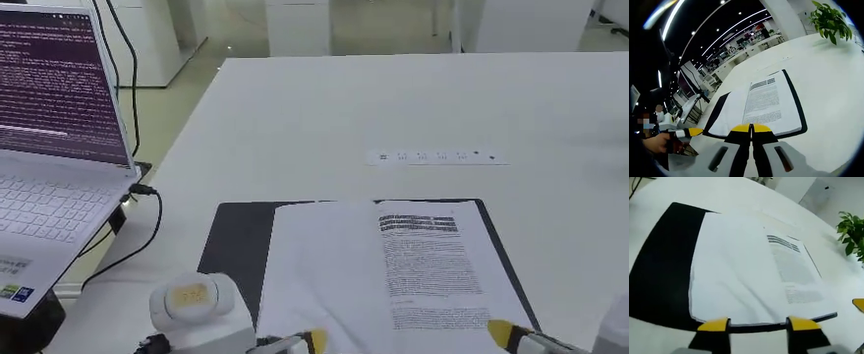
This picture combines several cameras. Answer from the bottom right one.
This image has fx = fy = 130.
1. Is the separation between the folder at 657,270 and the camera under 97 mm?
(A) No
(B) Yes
A
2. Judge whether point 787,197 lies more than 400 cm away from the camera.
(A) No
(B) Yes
A
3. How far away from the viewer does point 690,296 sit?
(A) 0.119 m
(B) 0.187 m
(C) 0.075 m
B
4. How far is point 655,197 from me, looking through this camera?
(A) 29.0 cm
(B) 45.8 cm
A
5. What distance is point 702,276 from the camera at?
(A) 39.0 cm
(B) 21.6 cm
B
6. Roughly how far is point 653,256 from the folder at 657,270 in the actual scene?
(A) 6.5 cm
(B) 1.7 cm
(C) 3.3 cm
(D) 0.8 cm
C
